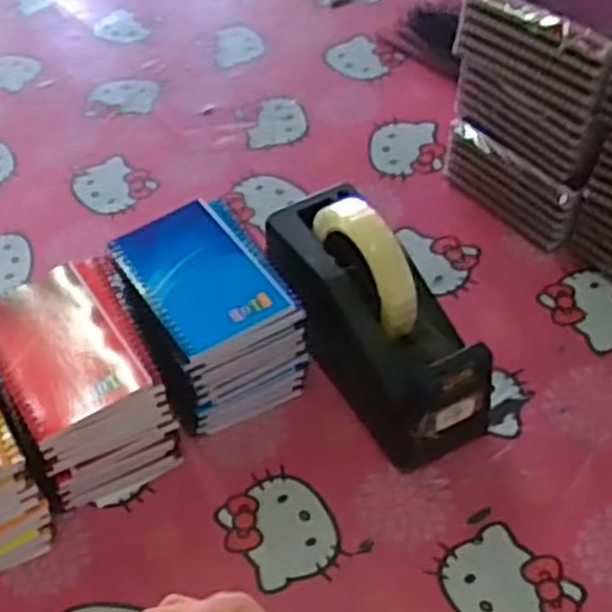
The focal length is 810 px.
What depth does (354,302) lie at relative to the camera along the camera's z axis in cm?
58.4

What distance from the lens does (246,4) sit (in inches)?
39.58

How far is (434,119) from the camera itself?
2.742 ft

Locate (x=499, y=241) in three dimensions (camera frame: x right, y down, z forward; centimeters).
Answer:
(16.2, -5.3, 72.5)

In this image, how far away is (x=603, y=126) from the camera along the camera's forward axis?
651 millimetres

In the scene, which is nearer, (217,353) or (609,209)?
(217,353)

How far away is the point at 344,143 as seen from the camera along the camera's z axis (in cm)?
82.6

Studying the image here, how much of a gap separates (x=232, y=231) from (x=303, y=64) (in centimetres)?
38.3

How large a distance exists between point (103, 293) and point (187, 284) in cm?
6.0

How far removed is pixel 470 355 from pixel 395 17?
0.551m

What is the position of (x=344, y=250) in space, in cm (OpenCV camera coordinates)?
(2.6, -3.8, 58.8)

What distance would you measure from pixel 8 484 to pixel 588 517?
38.5 centimetres

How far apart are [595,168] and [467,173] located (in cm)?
12.1

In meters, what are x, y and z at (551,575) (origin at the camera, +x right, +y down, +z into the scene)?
(0.158, 0.176, 0.534)

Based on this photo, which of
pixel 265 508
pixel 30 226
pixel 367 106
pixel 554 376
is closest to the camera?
pixel 265 508

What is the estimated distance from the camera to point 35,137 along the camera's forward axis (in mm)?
844

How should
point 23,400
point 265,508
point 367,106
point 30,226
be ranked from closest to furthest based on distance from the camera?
1. point 23,400
2. point 265,508
3. point 30,226
4. point 367,106

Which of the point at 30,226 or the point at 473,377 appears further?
the point at 30,226

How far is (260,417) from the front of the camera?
0.610m

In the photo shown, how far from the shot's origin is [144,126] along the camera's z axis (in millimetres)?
853

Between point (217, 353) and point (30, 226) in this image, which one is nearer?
point (217, 353)

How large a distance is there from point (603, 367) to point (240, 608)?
15.51 inches

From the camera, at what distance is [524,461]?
23.23 inches
